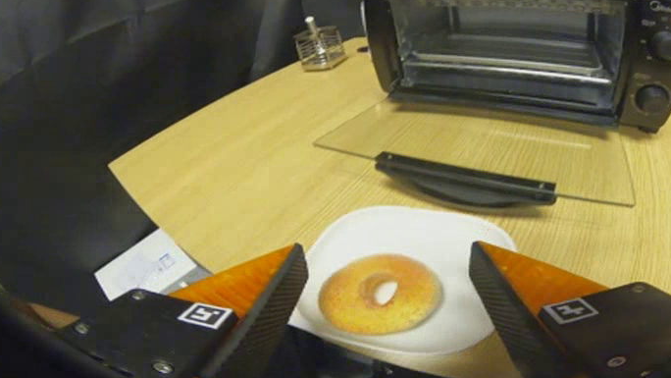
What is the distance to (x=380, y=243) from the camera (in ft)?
0.669

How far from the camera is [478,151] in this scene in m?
0.249

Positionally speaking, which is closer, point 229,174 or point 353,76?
point 229,174

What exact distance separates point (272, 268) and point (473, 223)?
174mm

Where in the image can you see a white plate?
(428, 235)

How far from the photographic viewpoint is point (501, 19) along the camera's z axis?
259 millimetres

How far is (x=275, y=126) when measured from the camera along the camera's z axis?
40.4cm

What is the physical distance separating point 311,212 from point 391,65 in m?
0.248

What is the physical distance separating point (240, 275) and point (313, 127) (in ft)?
0.987

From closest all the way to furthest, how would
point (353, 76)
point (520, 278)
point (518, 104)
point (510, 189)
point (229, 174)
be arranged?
point (520, 278)
point (510, 189)
point (518, 104)
point (229, 174)
point (353, 76)

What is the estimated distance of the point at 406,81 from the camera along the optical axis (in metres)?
0.325

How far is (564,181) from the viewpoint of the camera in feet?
0.566

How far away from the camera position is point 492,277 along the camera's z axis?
3.61 inches

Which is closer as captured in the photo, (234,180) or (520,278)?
(520,278)

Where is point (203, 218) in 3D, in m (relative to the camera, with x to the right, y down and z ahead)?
(-0.190, 0.049, 0.293)

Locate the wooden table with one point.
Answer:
[222,157]

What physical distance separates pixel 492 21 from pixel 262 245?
53.6cm

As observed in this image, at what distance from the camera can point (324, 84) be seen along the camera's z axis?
0.477 m

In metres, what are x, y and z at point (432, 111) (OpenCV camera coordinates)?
(0.152, -0.121, 0.322)
